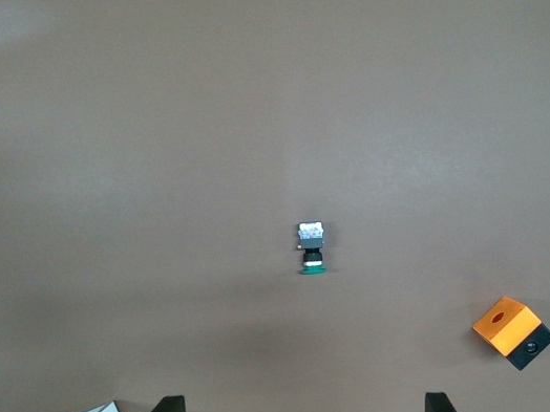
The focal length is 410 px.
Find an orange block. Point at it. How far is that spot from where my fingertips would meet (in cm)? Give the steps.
Where the fingertips would meet: pixel (306, 401), depth ≈ 16.4 cm
Orange block: pixel (509, 322), depth ≈ 57.1 cm
Forward = object depth - fingertip depth = 57.1 - 16.4 = 40.7 cm
Right of the fingertips ≈ 26.0 cm
Down from the fingertips ≈ 3.8 cm
Straight-line distance = sqrt(forward^2 + right^2 + down^2) = sqrt(40.7^2 + 26.0^2 + 3.8^2) = 48.4 cm
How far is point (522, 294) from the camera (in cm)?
64.1
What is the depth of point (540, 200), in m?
0.62
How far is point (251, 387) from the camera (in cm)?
65.5
